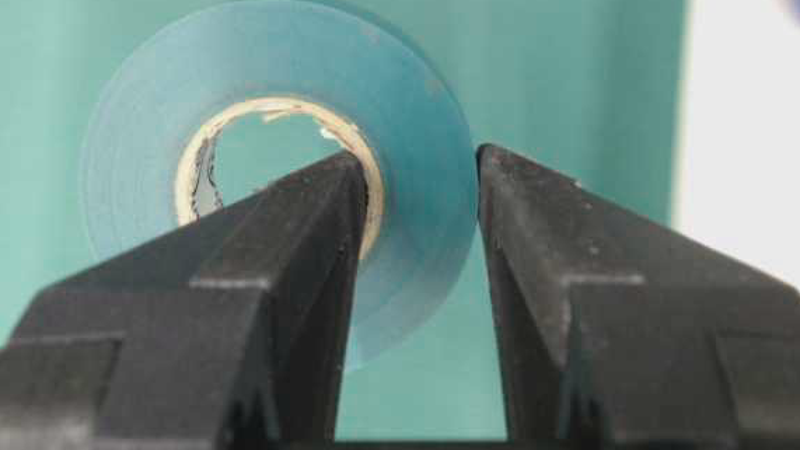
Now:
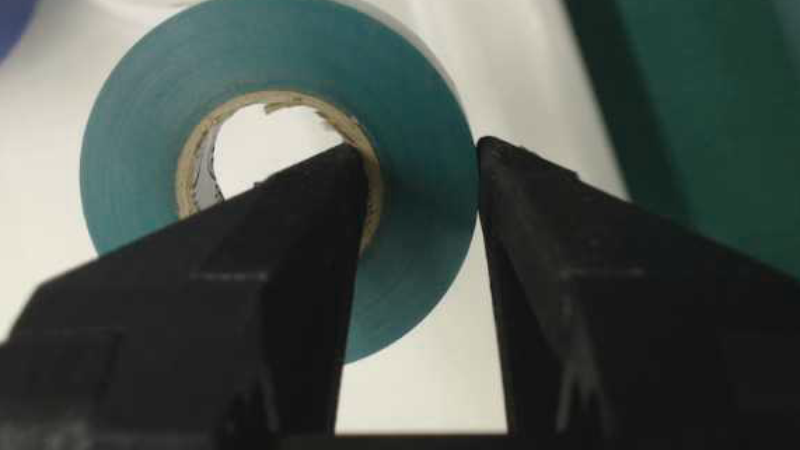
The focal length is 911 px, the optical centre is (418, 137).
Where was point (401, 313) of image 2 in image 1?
moved
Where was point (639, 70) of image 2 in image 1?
out of view
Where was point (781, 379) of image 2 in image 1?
on the gripper
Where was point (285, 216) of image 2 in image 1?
on the gripper
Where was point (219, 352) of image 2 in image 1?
on the gripper
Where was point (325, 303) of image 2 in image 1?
on the gripper
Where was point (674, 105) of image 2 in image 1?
out of view
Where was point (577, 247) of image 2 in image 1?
on the gripper
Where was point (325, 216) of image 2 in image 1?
on the gripper
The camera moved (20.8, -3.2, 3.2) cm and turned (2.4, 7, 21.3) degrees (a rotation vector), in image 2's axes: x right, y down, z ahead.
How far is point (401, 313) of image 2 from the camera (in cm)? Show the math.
In image 1: it moved, so can't triangulate
Estimated depth ~ 15.7 cm
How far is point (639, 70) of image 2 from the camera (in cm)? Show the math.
In image 1: out of view, so can't triangulate
Estimated depth ~ 27.1 cm
